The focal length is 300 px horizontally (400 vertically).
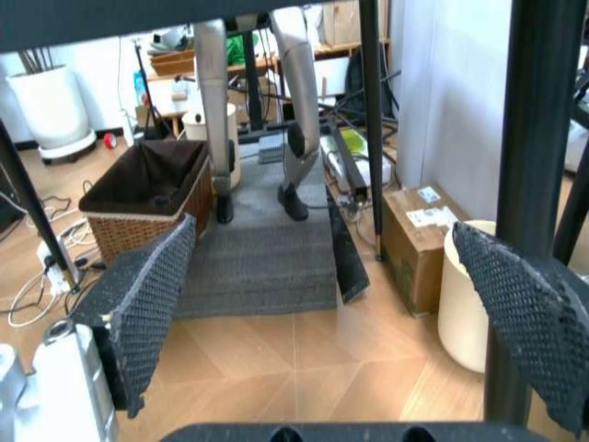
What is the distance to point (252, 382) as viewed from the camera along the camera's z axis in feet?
2.891

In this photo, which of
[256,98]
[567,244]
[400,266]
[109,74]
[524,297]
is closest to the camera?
[524,297]

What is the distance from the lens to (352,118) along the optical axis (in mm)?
1963

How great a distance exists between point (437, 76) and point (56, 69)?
2.527 m

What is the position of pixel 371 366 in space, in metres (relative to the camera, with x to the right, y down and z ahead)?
(0.234, 0.318, 0.874)

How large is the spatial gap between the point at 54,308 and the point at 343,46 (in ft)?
6.766

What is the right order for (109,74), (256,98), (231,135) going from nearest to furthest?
(231,135) < (256,98) < (109,74)

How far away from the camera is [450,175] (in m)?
1.056

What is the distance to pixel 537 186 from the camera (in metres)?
0.245

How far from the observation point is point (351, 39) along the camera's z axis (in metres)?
2.204

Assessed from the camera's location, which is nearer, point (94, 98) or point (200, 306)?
point (200, 306)

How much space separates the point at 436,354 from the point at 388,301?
0.200 metres

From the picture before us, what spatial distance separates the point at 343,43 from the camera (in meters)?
2.191

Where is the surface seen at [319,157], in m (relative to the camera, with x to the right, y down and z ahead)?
(0.152, -0.265, 1.625)

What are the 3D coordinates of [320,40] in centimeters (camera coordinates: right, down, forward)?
(22.5, -105.7, 231.1)

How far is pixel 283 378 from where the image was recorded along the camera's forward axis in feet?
2.888

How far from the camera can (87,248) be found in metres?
1.457

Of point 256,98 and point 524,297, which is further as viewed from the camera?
point 256,98

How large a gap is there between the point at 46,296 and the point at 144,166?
57.1cm

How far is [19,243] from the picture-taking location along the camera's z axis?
156.0 centimetres

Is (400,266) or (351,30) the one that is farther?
(351,30)

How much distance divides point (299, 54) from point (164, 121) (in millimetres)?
1717

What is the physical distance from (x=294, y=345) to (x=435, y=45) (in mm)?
910
